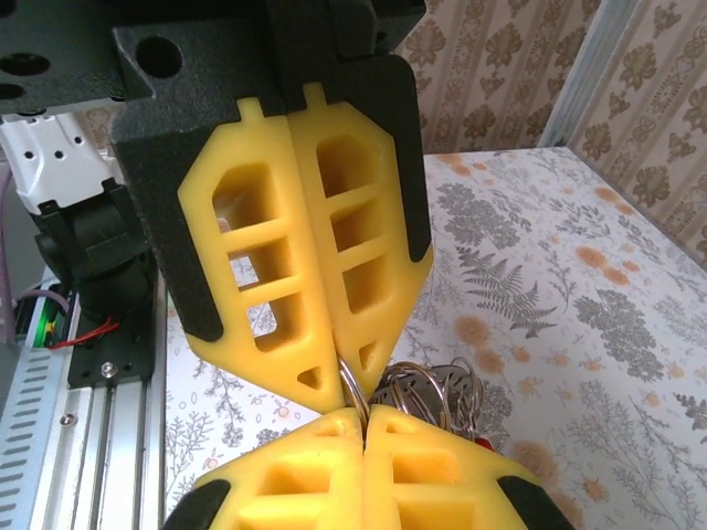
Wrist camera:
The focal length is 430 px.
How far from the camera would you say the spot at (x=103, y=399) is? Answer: Roughly 38.5 centimeters.
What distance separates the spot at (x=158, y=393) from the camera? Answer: 39.5 centimeters or so.
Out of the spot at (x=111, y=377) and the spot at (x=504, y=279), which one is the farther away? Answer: The spot at (x=504, y=279) is deeper.
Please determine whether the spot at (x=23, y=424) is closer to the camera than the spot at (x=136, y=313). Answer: Yep
